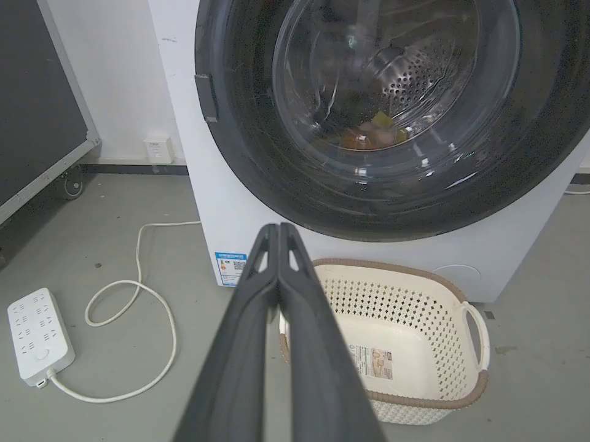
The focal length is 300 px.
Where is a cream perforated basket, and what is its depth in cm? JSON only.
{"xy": [400, 307], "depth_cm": 60.8}
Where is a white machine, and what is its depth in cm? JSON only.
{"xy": [389, 118], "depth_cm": 45.7}
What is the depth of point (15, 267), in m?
0.855
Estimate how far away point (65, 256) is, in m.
0.878
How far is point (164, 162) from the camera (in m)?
1.171
